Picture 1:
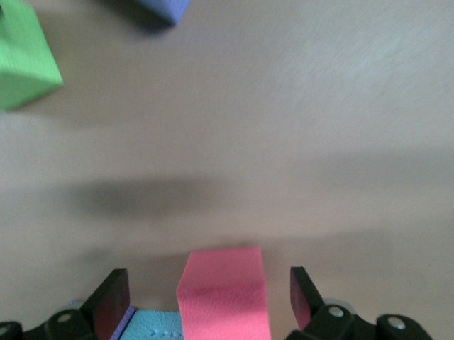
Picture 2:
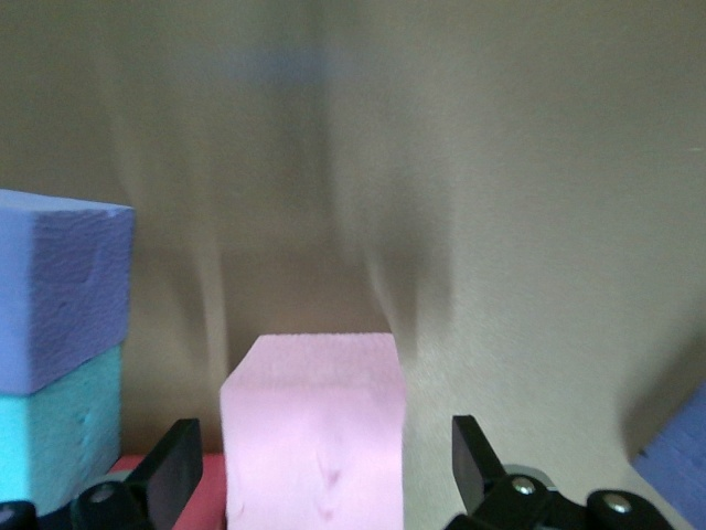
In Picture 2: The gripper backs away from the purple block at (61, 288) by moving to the right.
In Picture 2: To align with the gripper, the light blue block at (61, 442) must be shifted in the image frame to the right.
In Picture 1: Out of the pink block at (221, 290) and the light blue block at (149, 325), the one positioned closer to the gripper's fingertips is the pink block.
